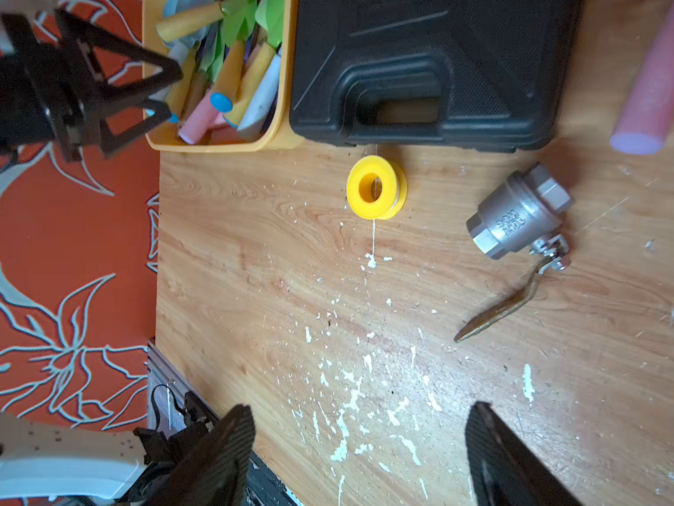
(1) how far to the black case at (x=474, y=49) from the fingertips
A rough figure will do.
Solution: 21 centimeters, roughly.
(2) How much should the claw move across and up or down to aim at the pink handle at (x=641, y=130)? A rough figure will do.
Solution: It needs 16 centimeters right and 7 centimeters up.
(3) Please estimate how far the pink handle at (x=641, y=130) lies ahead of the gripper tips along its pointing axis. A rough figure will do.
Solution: Something like 12 centimeters.
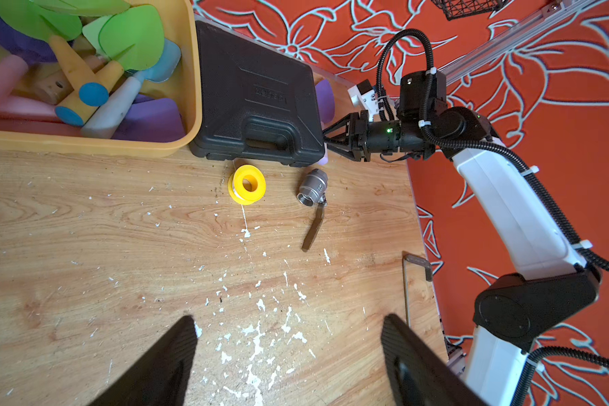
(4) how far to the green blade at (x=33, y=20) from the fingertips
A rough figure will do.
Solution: 41 centimeters, roughly.
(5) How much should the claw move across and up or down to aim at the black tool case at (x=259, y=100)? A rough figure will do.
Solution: It needs 4 centimeters left and 5 centimeters up.
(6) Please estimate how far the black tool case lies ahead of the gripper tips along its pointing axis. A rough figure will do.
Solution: Something like 33 centimeters.
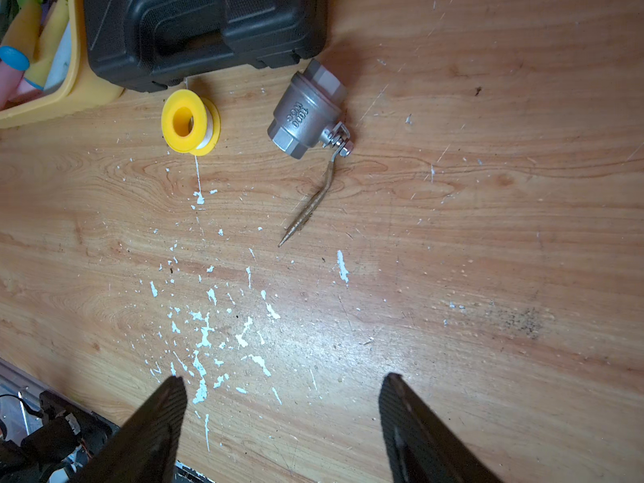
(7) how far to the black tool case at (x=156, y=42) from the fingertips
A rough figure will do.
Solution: 30 centimeters, roughly.
